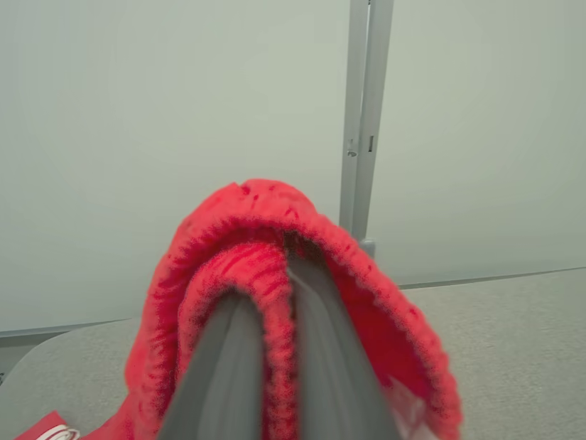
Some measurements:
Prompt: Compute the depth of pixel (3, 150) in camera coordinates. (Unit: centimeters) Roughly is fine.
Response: 56 centimeters.

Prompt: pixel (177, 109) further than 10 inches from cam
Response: Yes.

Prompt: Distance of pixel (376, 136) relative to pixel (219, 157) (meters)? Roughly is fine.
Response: 0.29 meters.

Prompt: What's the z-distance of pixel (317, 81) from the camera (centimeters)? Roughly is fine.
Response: 58 centimeters.

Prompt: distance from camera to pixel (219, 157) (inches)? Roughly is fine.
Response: 26 inches.

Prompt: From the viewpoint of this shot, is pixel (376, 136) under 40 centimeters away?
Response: No.

